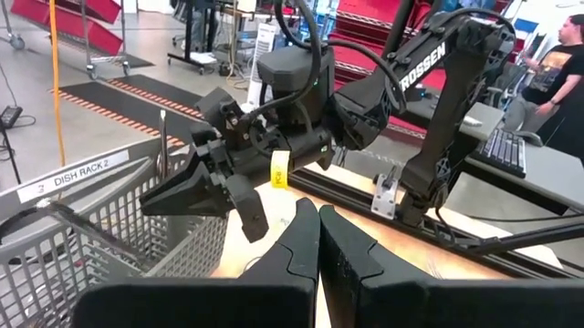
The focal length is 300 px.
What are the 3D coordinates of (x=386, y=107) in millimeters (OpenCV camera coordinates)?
(110, -72, 355)

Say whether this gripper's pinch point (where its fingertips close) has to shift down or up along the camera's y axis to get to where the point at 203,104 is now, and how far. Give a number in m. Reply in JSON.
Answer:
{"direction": "up", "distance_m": 0.078}

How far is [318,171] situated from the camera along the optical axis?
0.753 m

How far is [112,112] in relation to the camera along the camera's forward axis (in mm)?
2466

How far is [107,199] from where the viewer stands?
303 mm

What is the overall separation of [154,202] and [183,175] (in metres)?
0.039

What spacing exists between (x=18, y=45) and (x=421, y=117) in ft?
13.556

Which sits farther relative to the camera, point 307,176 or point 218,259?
point 307,176

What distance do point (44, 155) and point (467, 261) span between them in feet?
7.478

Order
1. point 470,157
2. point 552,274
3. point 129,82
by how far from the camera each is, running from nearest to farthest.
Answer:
point 552,274 < point 470,157 < point 129,82

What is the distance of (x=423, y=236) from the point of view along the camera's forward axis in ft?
2.024

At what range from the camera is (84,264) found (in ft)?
0.989

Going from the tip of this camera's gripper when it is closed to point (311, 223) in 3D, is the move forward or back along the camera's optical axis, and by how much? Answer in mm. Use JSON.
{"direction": "back", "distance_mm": 23}

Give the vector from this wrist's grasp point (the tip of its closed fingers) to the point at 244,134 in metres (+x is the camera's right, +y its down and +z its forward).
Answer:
(-0.058, -0.050, 0.171)

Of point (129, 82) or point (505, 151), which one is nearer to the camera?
point (505, 151)

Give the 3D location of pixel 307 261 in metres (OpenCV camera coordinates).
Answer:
(0.003, 0.021, 0.064)

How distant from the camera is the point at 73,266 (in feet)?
0.950

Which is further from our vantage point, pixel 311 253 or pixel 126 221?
pixel 126 221

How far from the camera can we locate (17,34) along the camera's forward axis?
3.216m

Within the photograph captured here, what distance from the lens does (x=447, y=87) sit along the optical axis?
0.479 metres

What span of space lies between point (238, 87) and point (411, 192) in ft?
11.127

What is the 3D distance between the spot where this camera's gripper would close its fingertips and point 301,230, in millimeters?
30

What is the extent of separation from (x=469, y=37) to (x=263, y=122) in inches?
12.14

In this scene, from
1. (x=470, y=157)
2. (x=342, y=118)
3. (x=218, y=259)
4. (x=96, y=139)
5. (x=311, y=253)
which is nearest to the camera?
(x=311, y=253)

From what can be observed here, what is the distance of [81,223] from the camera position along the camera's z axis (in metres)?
0.282

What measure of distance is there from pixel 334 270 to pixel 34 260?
29.0 cm

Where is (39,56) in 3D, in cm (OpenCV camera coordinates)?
(-271.2, -118.1, 311.7)
